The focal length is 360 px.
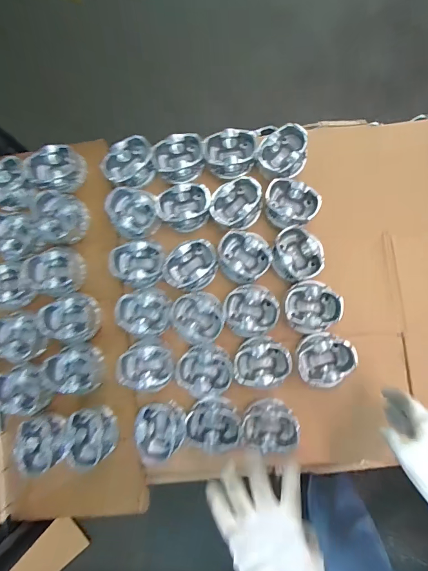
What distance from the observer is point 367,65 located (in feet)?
3.096

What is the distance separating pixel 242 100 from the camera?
987 millimetres

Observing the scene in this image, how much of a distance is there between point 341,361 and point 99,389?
0.388 metres

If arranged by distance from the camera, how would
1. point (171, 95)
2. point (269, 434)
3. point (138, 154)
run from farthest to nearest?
point (171, 95)
point (138, 154)
point (269, 434)

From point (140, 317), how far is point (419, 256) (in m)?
0.487

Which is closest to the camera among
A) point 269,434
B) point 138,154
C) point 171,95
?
point 269,434

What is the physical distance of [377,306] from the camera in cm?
61.2

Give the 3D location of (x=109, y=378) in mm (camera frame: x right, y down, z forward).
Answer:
(-174, 155, 603)

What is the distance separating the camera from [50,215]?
0.606 metres

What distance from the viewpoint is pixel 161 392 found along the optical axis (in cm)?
61.2

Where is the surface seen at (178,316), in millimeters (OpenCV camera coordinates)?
(-57, 49, 572)

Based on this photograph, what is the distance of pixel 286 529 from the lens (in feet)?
1.324

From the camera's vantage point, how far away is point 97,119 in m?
0.786

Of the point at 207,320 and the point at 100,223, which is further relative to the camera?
the point at 100,223

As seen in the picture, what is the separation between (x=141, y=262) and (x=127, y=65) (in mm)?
540

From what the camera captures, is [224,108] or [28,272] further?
[224,108]

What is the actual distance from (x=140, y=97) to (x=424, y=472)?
3.004 feet

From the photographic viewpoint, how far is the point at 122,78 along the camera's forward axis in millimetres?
837

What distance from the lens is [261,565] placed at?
0.387 meters

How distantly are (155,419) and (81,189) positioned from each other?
15.79 inches

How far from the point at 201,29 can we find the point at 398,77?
526 mm

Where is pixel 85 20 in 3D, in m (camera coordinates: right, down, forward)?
(-0.268, -0.551, 0.754)

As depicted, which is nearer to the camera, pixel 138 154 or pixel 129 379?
pixel 129 379
